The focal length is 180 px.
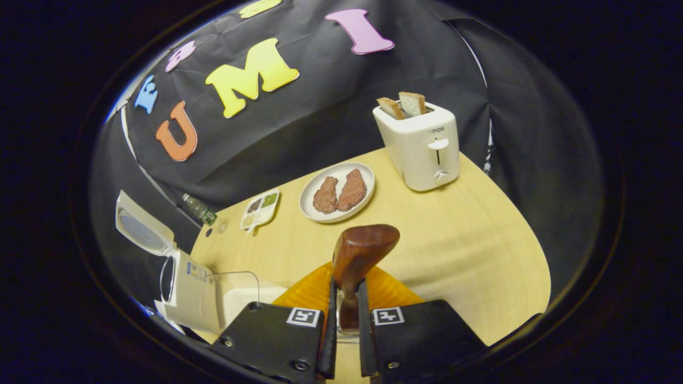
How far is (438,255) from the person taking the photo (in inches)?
8.62

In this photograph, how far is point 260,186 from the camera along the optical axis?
2.455 ft

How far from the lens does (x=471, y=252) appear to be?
0.193 meters

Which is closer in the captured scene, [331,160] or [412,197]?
[412,197]

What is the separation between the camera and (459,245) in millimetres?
213

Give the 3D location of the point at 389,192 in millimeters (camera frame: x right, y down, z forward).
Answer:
(101, -7, 370)

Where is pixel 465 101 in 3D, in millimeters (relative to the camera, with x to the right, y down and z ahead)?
(522, -457, 484)

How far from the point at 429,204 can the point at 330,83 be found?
21.76 inches

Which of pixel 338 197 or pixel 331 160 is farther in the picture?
pixel 331 160

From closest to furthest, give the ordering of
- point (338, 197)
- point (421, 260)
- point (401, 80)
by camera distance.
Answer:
1. point (421, 260)
2. point (338, 197)
3. point (401, 80)

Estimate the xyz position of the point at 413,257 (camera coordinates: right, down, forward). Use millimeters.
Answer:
(110, 112, 236)

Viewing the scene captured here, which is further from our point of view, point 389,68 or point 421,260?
point 389,68

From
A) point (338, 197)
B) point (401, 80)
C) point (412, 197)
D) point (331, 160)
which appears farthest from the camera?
point (331, 160)

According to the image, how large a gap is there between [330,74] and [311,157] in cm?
38.9

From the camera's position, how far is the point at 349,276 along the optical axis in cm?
9.1

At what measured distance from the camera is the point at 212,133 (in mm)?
549

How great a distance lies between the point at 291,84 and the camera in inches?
19.08

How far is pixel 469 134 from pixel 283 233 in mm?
873

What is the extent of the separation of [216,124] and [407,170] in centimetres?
76.7

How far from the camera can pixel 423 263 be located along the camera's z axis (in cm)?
22.2

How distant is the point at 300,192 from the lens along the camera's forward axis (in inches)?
20.69

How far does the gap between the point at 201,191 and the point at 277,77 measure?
753 millimetres
